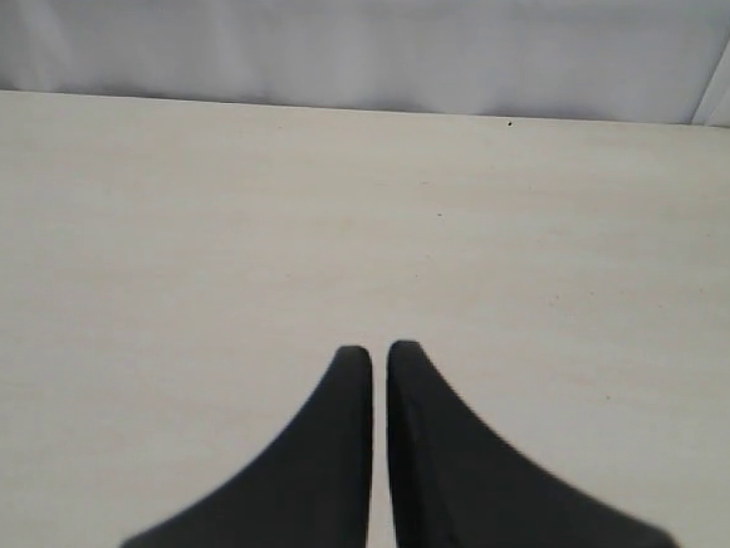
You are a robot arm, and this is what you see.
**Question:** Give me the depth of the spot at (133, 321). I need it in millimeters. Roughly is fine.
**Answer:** about 394 millimeters

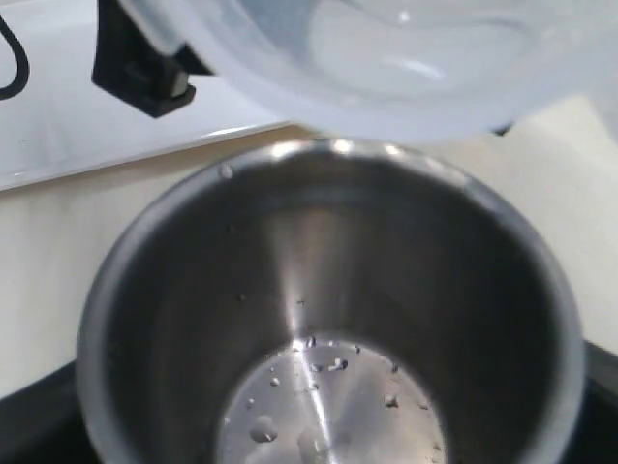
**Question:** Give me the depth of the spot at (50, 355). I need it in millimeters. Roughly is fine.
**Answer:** about 152 millimeters

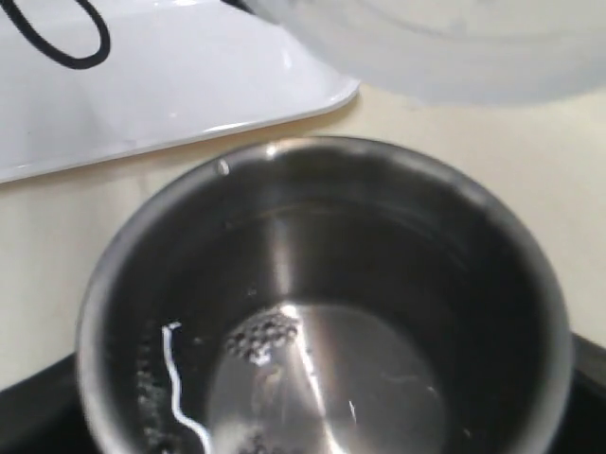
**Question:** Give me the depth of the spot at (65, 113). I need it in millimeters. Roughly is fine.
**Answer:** about 238 millimeters

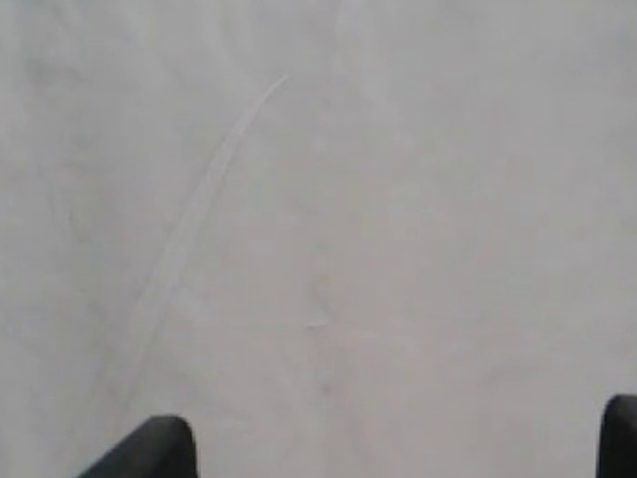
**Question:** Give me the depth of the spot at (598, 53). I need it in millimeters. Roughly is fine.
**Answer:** about 782 millimeters

